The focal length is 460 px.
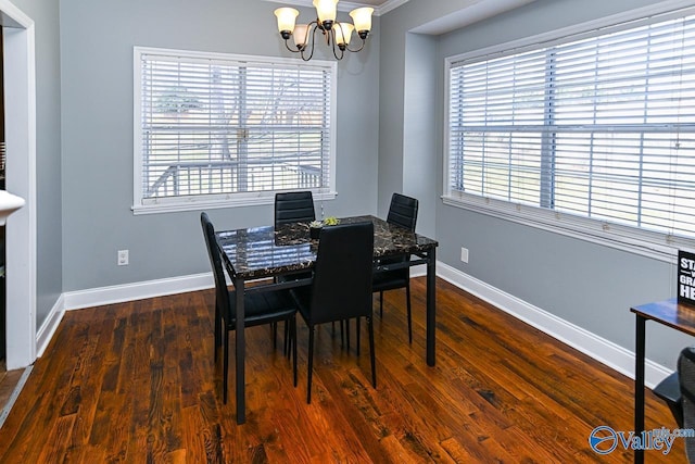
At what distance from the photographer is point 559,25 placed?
10.2 ft

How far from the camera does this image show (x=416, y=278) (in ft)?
15.3

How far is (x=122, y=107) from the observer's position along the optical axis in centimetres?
375

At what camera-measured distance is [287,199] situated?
3.62 metres

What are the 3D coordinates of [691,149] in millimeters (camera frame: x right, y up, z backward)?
(1799, 432, -2402)

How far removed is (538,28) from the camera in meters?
3.30

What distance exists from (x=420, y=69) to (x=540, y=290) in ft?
7.62

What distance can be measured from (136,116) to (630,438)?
3.98 m

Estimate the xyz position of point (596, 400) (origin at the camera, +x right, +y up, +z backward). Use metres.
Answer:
(1.35, -0.91, -2.49)

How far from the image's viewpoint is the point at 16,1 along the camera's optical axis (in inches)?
96.0

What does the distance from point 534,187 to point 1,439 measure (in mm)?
3551

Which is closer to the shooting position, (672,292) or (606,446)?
(606,446)

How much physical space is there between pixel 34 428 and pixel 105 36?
2.90 m

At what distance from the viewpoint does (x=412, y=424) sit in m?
2.27

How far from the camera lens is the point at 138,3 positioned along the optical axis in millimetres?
3703

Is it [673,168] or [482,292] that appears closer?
[673,168]

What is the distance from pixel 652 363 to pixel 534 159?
158 centimetres

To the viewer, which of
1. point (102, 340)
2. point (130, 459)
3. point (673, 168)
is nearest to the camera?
point (130, 459)

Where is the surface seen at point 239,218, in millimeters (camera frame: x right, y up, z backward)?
(-1026, 124, -4355)

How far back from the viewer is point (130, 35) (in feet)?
12.1

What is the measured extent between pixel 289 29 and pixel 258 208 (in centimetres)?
197

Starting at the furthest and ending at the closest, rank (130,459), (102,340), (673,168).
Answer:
(102,340)
(673,168)
(130,459)

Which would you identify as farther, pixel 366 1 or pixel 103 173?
pixel 366 1
